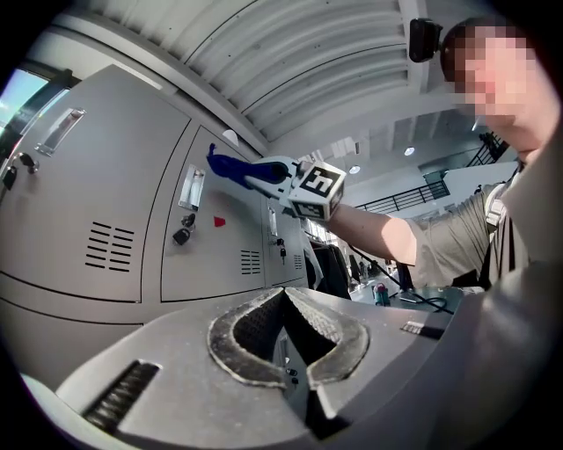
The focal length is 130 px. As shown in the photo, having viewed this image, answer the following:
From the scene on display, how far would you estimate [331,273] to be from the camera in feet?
4.05

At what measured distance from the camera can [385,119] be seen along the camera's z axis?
92.1 cm

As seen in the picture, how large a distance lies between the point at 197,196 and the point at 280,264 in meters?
0.33

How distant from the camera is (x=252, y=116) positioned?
115.0 centimetres

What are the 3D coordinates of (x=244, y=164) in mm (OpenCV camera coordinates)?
(-76, -118, 248)

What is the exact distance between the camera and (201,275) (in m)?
0.22

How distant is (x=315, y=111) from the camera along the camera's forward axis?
1138mm

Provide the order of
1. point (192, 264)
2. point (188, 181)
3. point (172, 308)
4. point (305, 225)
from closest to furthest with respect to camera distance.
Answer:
point (172, 308) < point (192, 264) < point (188, 181) < point (305, 225)

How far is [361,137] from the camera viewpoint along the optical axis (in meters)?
3.77

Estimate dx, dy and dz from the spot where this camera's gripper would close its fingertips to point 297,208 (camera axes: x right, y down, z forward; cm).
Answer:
(1.9, -7.9, 11.5)

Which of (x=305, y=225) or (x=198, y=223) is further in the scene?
(x=305, y=225)

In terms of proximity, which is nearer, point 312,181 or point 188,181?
point 312,181

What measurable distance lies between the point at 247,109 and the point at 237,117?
6.48 inches

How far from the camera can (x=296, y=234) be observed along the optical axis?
63.8 cm

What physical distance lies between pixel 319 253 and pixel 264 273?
3.592 ft

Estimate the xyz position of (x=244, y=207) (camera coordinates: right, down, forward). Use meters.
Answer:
(-0.107, -0.045, 0.367)

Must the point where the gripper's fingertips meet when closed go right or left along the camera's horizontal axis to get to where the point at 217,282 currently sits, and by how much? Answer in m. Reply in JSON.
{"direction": "left", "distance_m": 0.137}

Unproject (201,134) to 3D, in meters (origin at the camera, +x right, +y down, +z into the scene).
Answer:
(-0.213, -0.234, 0.280)

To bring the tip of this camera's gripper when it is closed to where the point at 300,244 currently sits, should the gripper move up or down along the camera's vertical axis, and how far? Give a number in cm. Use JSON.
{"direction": "down", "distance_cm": 5.1}

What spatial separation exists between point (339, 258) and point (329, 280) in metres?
0.44

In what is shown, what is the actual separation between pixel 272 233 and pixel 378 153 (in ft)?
21.52

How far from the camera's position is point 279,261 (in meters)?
0.45

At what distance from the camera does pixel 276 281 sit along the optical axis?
0.41 meters

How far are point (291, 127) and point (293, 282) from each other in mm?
1580

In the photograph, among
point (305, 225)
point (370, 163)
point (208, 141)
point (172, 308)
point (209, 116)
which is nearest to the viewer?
point (172, 308)

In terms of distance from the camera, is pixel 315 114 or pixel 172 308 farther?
pixel 315 114

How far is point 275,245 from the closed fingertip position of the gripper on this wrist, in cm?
34.9
